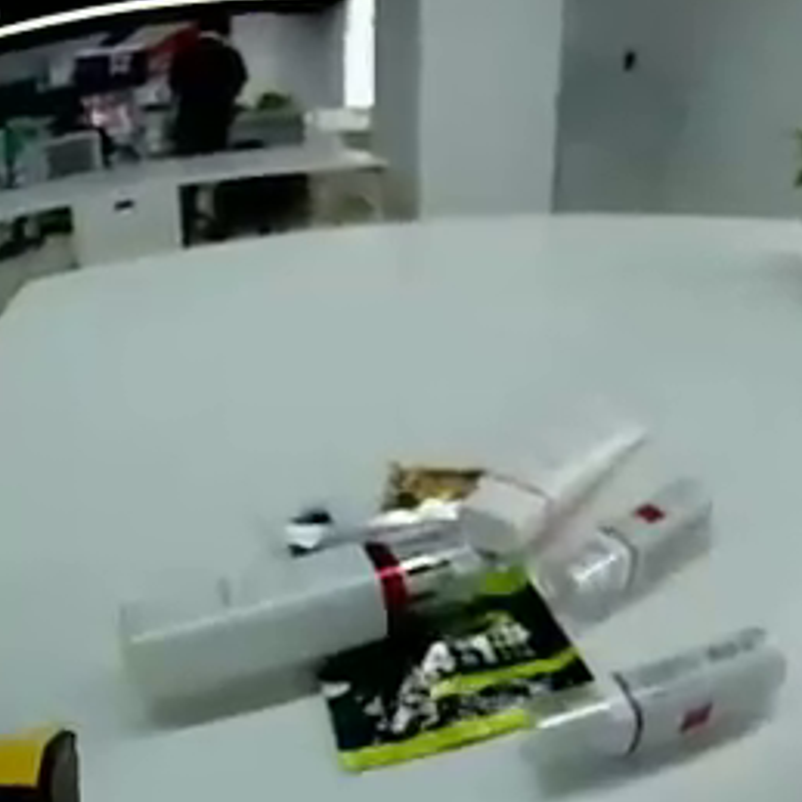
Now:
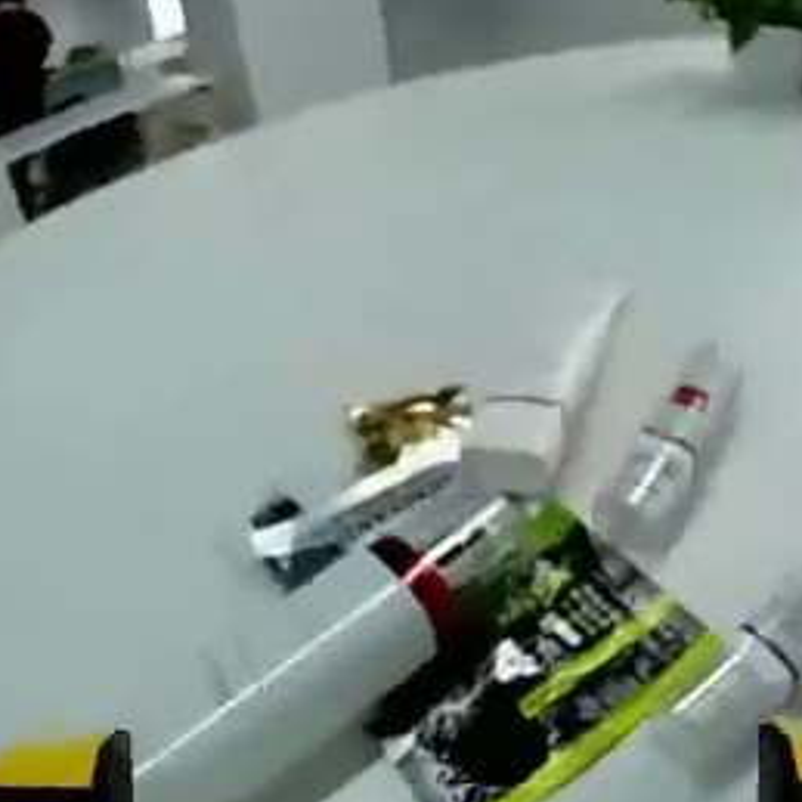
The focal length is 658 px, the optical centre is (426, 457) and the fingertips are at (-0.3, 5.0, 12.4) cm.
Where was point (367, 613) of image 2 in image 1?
[342, 589]
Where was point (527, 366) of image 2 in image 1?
[531, 461]
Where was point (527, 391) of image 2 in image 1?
[525, 480]
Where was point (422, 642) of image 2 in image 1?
[376, 625]
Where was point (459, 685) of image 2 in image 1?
[395, 663]
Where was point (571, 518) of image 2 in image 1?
[525, 579]
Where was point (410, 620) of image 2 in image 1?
[371, 605]
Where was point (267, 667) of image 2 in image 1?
[254, 601]
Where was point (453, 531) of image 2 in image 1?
[424, 554]
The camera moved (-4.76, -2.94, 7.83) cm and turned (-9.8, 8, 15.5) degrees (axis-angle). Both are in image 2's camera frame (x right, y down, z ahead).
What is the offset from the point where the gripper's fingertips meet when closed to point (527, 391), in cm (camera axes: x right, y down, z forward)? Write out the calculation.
Match in image 1: (525, 480)
Lens distortion: small
Corrected for the turn = (525, 480) rotated by (9.8, -8, -15.5) degrees = (421, 353)
Shift in x = 421 − 527 = -106 px
Pixels from centre = 421 − 426 = -5 px
Depth = (focal length × move right − pixels from centre × move ahead) / shift = (658 × (-4.76) − (-5) × 7.83) / (-106) = (-3132.08 − (-39.15)) / (-106) = -3092.93 / (-106) = 29.2 cm
Right of the camera = (x − centre x) × depth / focal length = (527 − 426) × 29.2 / 658 = 4.5 cm
Down from the camera = (y − centre y) × depth / focal length = (391 − 457) × 29.2 / 658 = -2.9 cm
From the fingertips = (right, down, depth) − fingertips = (4.5, -2.9, 29.2) − (-0.3, 5.0, 12.4) = (4.8, -7.9, 16.8) cm
Is that point where the fingertips would close? no
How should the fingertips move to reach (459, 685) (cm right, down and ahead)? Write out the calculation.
Match in image 1: (395, 663)
Lens distortion: small
Corrected for the turn = (395, 663) rotated by (9.8, -8, -15.5) degrees = (346, 560)
Shift in y = 560 − 685 = -125 px
Pixels from centre = 560 − 457 = 103 px
Depth = (focal length × move down − pixels from centre × move ahead) / shift = (658 × (-2.94) − 103 × 7.83) / (-125) = (-1934.52 − 806.49) / (-125) = -2741.01 / (-125) = 21.9 cm
Right of the camera ≈ 1.2 cm
Down from the camera ≈ 7.9 cm
From the fingertips = (right, down, depth) − fingertips = (1.2, 7.9, 21.9) − (-0.3, 5.0, 12.4) = (1.5, 2.9, 9.5) cm
Is that point where the fingertips would close? no
